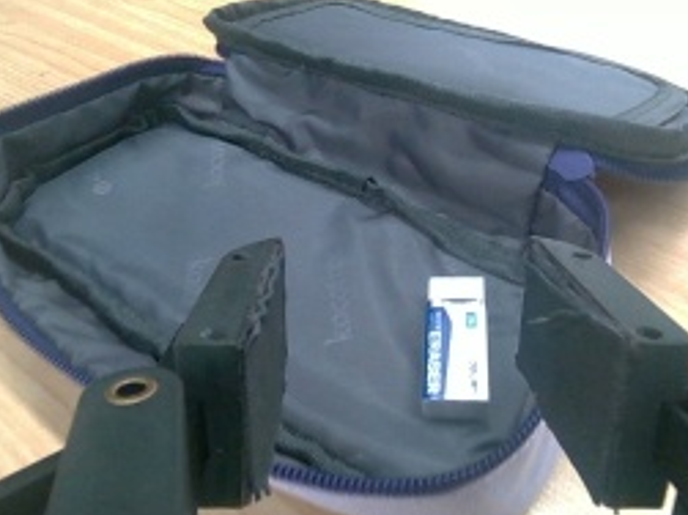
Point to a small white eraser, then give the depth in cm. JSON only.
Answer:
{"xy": [456, 338], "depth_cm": 17.0}

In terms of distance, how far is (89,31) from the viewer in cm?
35.5

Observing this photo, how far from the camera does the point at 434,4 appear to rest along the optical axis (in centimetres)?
33.5

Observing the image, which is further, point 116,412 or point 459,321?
point 459,321

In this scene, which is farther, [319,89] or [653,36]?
[653,36]

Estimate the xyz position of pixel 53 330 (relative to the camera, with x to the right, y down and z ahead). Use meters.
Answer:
(-0.080, 0.020, 0.165)

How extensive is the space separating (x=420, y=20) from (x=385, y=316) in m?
0.17

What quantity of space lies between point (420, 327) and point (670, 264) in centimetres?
9.1

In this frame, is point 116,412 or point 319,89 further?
point 319,89

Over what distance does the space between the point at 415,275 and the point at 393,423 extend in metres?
0.06

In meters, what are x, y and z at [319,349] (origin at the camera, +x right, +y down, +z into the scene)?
(-0.007, 0.028, 0.184)

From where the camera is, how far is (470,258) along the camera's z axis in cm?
20.2

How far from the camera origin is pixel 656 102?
204mm

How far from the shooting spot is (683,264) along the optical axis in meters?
0.20

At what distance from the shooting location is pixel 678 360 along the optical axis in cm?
6.7

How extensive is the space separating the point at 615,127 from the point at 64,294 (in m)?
0.18

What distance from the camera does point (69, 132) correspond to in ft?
0.79

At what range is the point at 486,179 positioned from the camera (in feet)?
0.66
